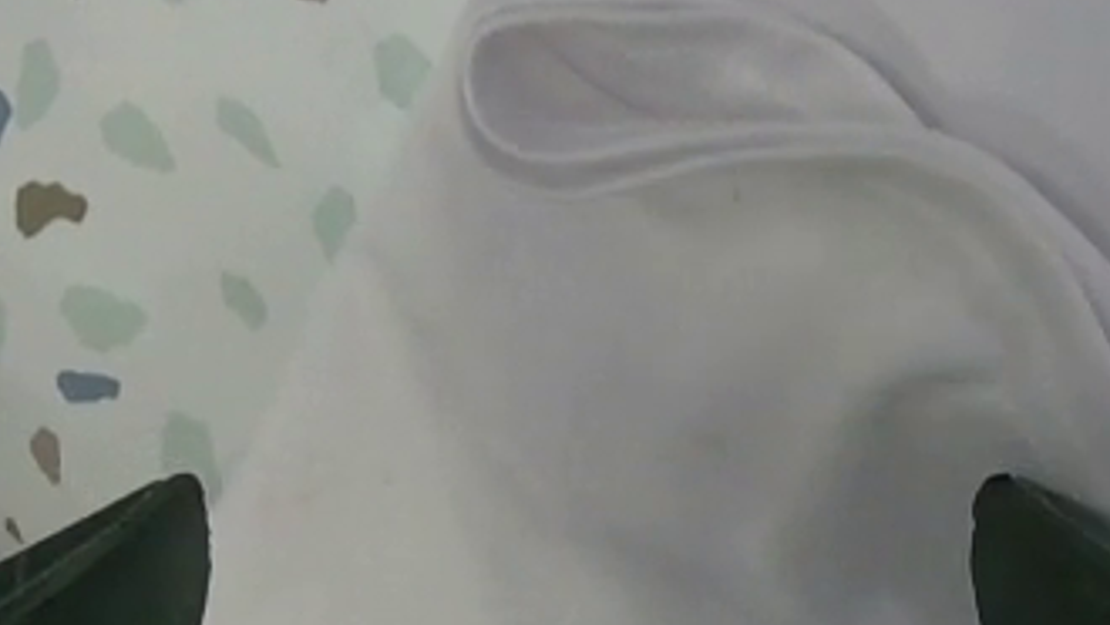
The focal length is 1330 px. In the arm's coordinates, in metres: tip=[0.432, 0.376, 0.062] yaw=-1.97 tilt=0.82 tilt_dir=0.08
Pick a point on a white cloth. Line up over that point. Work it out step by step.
White cloth: at (1054, 42)
Where the gripper would land: (698, 444)
Offset right in the image: about 0.043 m
Offset up in the image: about 0.052 m
Image right, in the arm's axes = (cos(yaw), sin(yaw)) = (cos(-1.97), sin(-1.97)) = (-0.389, -0.921)
Image up, in the arm's axes = (-sin(yaw), cos(yaw)) = (0.921, -0.389)
Move = offset right * image right + offset up * image up = 0.043 * (-0.389, -0.921) + 0.052 * (0.921, -0.389) = (0.031, -0.060) m
Target = tip + move = (0.432, 0.376) + (0.031, -0.060) = (0.463, 0.316) m
Length of the move = sqrt(0.031^2 + (-0.060)^2) = 0.068 m
Lined up before the move (within 0.02 m)? 0.068 >= 0.02, so no
